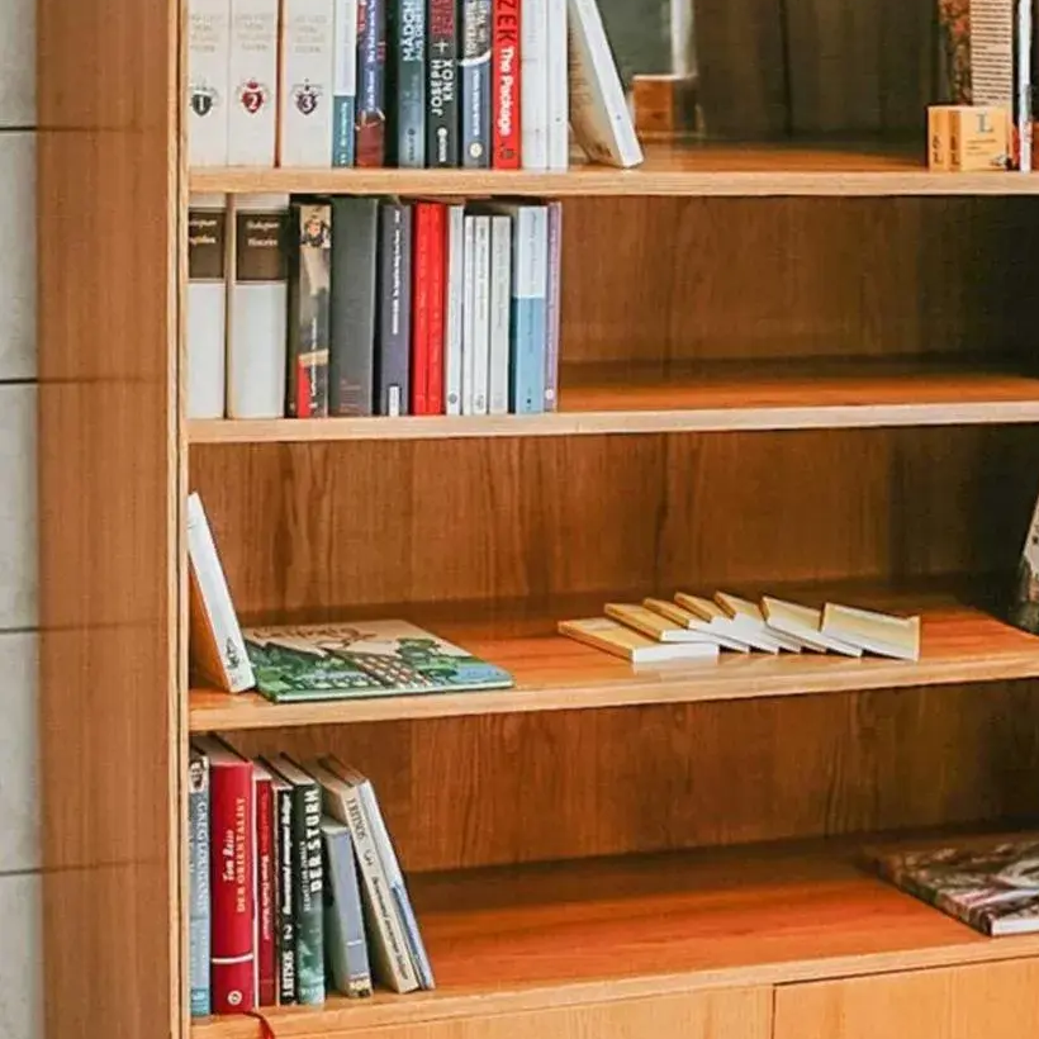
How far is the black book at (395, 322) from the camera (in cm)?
273.4
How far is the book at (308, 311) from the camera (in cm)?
269.9
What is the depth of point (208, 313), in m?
2.666
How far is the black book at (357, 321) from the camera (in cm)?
271.9
